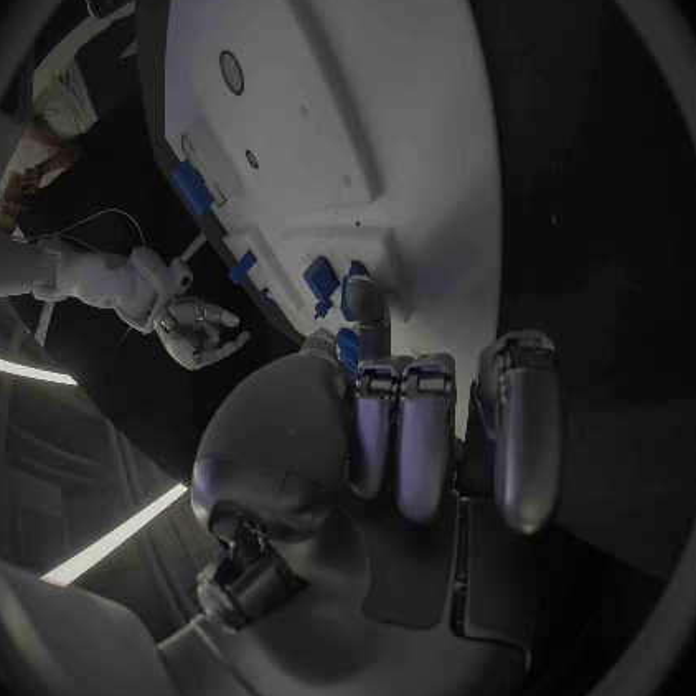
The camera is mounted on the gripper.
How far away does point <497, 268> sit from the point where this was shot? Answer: I'd say 8.2 cm.
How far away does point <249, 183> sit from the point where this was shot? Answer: It's 17.0 cm away.
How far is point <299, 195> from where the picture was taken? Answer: Depth: 12.5 cm.
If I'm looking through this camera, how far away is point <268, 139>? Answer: Its depth is about 10.3 cm.
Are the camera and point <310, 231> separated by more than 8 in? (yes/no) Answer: No
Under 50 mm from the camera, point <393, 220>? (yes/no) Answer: No
